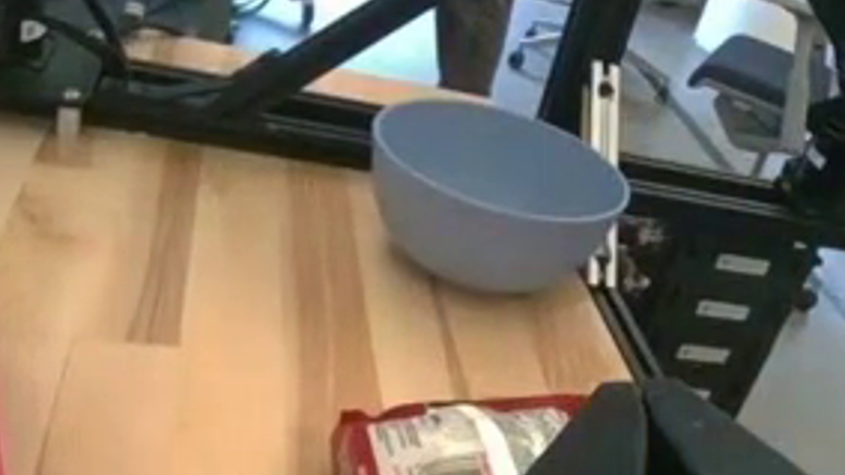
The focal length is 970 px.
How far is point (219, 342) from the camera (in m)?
0.446
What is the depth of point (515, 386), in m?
0.486
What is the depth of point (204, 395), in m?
0.412
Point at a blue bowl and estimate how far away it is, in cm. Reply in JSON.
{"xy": [532, 219], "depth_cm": 49.4}
